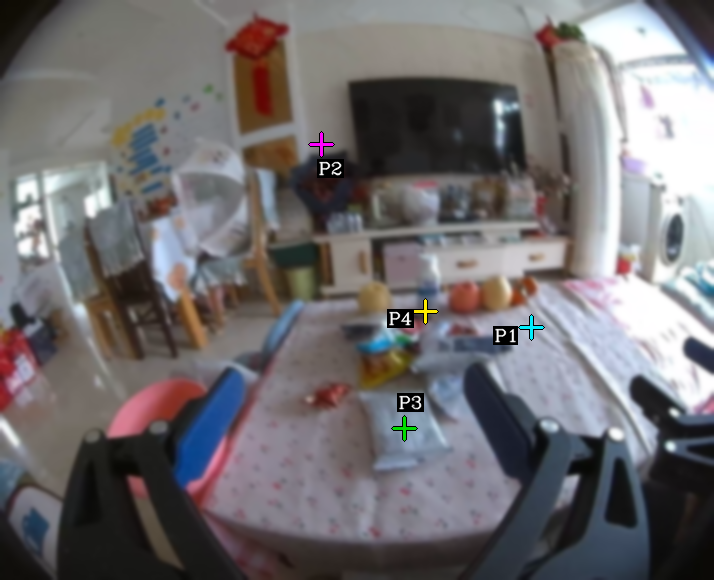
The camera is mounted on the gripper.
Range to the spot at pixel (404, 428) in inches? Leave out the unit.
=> 12
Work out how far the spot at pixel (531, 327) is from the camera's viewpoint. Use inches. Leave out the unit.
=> 19
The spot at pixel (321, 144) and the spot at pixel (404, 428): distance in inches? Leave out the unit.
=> 70
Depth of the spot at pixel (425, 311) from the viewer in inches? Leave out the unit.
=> 24
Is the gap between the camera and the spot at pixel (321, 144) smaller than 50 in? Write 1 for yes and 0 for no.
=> 0
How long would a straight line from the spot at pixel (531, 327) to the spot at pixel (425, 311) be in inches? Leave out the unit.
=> 10
